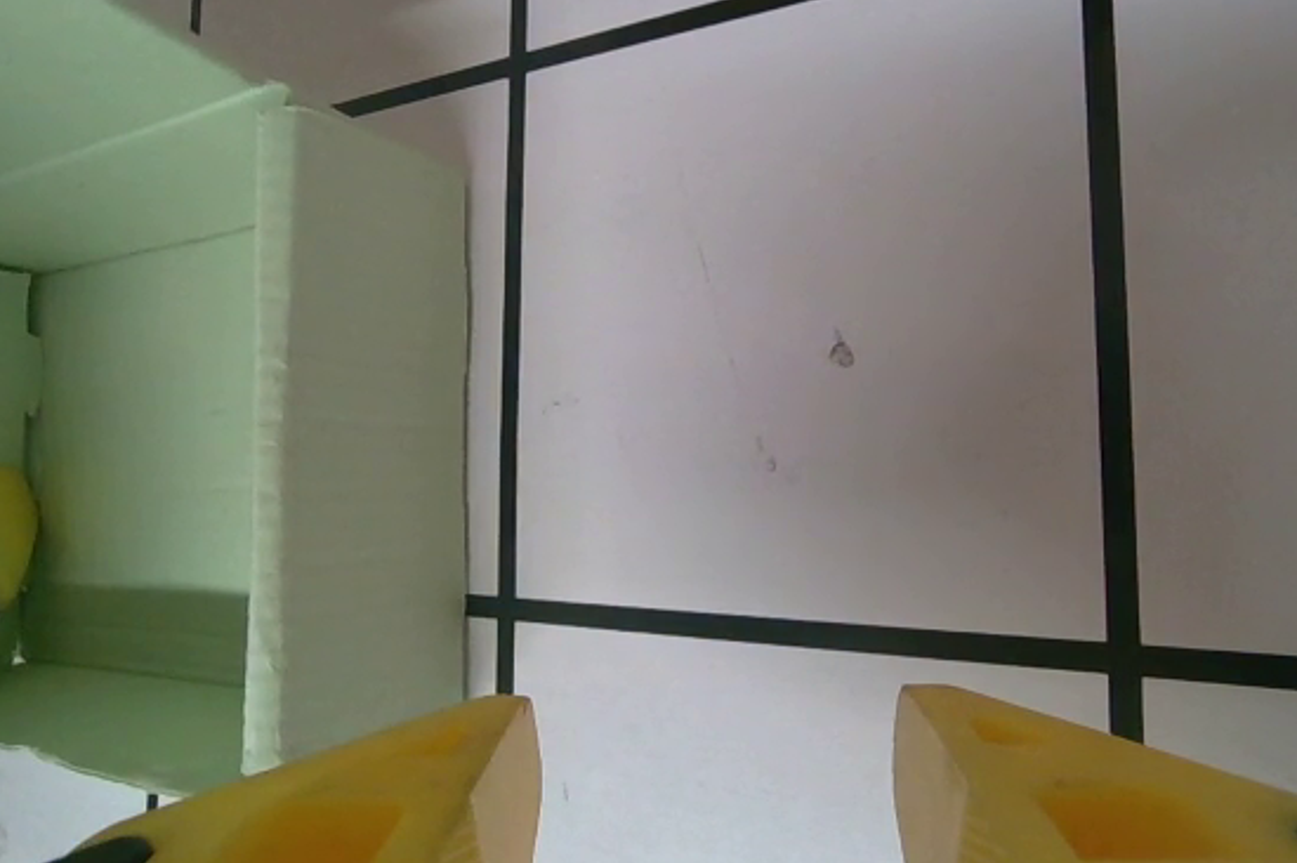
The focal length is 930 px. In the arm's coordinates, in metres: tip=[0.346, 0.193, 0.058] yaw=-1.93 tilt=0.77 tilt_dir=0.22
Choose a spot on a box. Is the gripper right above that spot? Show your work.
Box: at (203, 281)
Where the gripper would land: (866, 679)
Gap right in the image ~ -0.145 m
Gap up in the image ~ 0.079 m
Image right, in the arm's axes = (cos(yaw), sin(yaw)) = (cos(-1.93), sin(-1.93)) = (-0.352, -0.936)
Image up, in the arm's axes = (-sin(yaw), cos(yaw)) = (0.936, -0.352)
Move = gap right * image right + gap up * image up = -0.145 * (-0.352, -0.936) + 0.079 * (0.936, -0.352) = (0.125, 0.108) m
Target = tip + move = (0.346, 0.193) + (0.125, 0.108) = (0.471, 0.301) m
Distance to move = sqrt(0.125**2 + 0.108**2) = 0.165 m
Lined up (within 0.02 m)? 0.165 >= 0.02, so no
